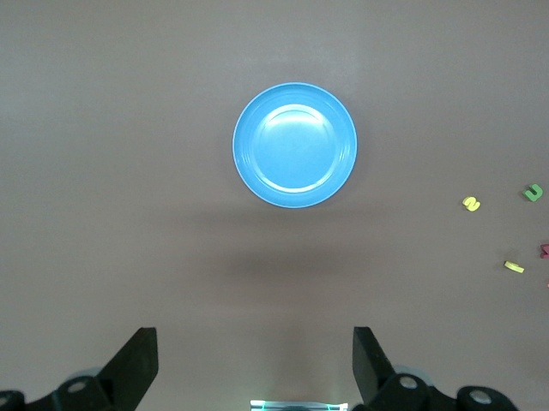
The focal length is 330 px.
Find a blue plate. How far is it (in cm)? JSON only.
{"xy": [294, 140], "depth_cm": 54.4}
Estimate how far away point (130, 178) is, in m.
0.57
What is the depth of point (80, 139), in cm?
56.1
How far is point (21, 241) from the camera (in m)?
0.61
